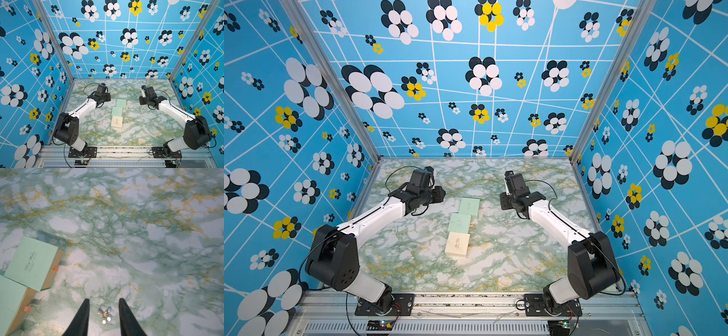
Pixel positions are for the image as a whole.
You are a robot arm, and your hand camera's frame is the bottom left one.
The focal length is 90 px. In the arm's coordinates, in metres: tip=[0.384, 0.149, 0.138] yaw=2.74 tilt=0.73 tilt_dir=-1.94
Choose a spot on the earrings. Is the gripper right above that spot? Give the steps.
Earrings: at (105, 315)
Where the gripper would land: (103, 289)
Offset right in the image ≈ 0.005 m
Offset up in the image ≈ -0.050 m
Image right, in the arm's axes = (cos(yaw), sin(yaw)) = (cos(2.74), sin(2.74)) = (-0.920, 0.391)
Image up, in the arm's axes = (-sin(yaw), cos(yaw)) = (-0.391, -0.920)
Move = offset right × image right + offset up × image up = 0.005 × (-0.920, 0.391) + (-0.050) × (-0.391, -0.920) = (0.015, 0.048) m
Target = tip + move = (0.384, 0.149) + (0.015, 0.048) = (0.399, 0.197) m
Length of the move = √(0.015² + 0.048²) = 0.050 m
Lined up (within 0.02 m)? 0.050 ≥ 0.02, so no
